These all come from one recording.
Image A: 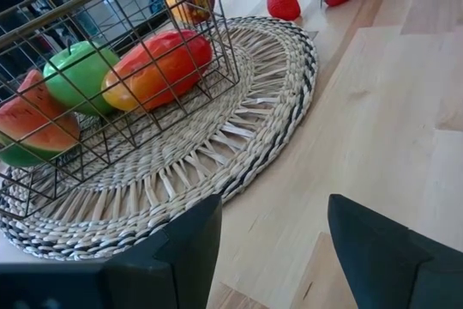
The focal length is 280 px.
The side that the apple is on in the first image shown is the left.
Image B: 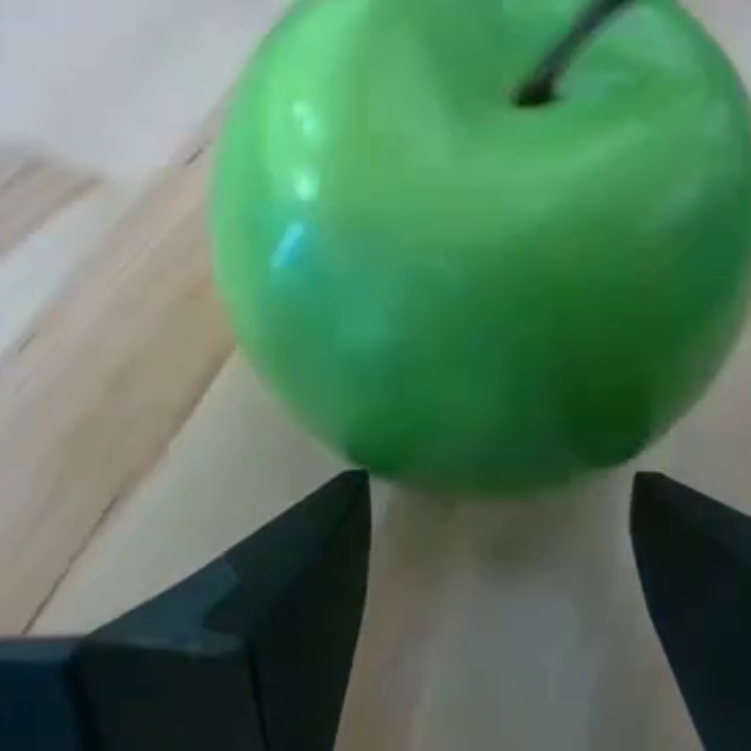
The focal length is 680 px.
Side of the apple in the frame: right.
